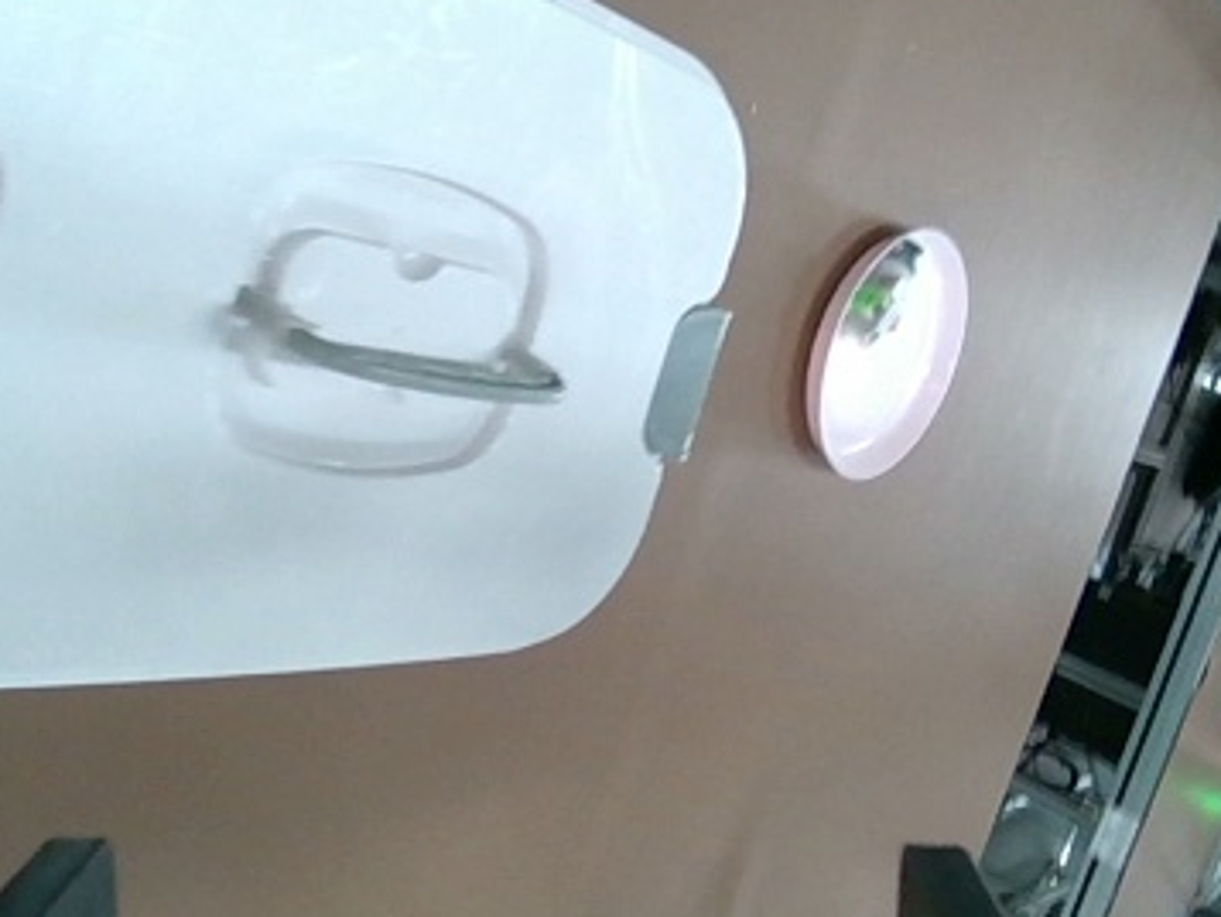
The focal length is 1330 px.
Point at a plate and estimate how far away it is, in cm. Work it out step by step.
Location: (894, 330)
Endpoints: (844, 476), (927, 230)
Size in pixels = sqrt((927 - 844)**2 + (476 - 230)**2) = 260 px
Real size ~ 18.2 cm
Distance = focal length * real size / size in pixels = 1330 * 18.2 / 260 = 93.1 cm
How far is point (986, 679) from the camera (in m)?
1.317
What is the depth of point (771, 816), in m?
1.059
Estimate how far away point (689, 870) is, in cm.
99.2
